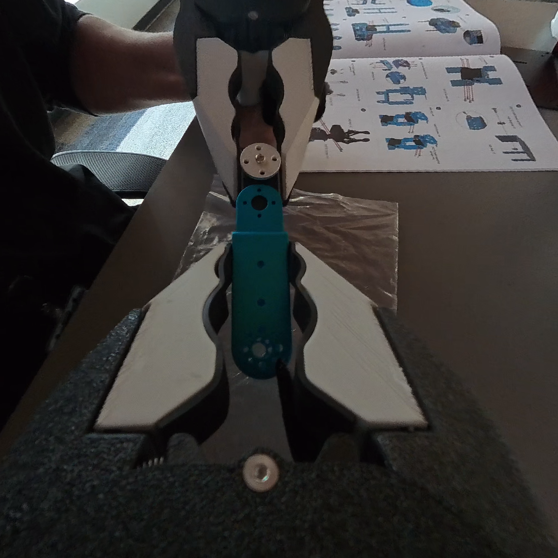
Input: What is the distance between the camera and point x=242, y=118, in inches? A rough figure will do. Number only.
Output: 9
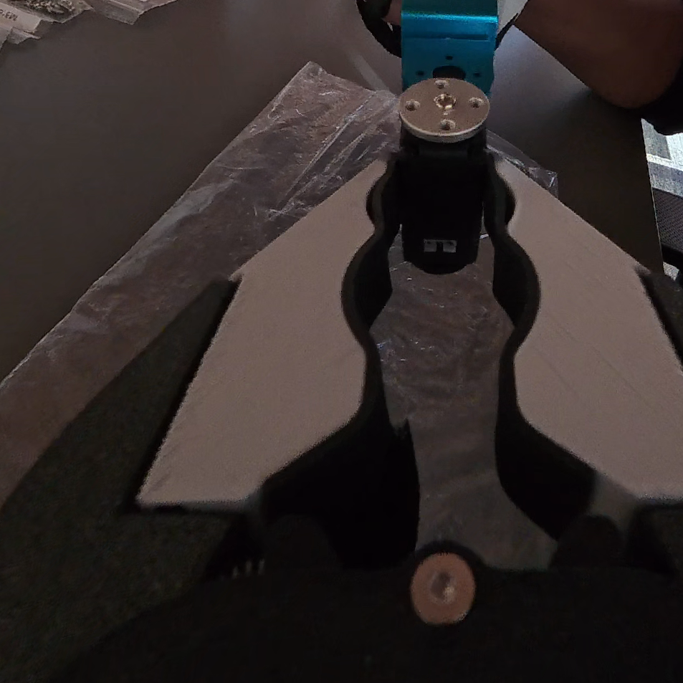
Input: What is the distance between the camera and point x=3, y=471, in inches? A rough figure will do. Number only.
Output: 7
